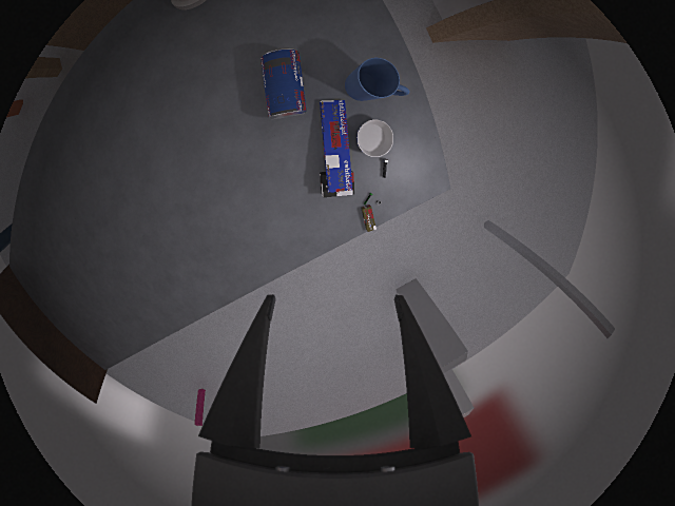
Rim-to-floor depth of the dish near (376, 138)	23 mm
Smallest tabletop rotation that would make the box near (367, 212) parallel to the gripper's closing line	73°
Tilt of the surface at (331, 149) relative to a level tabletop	12°
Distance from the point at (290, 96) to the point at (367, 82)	164 mm
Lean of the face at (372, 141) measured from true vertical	90°
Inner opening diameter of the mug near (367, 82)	68 mm
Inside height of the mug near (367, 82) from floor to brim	90 mm
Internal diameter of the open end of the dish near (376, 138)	73 mm
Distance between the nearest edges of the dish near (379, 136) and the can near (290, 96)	103 mm
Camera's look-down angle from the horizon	55°
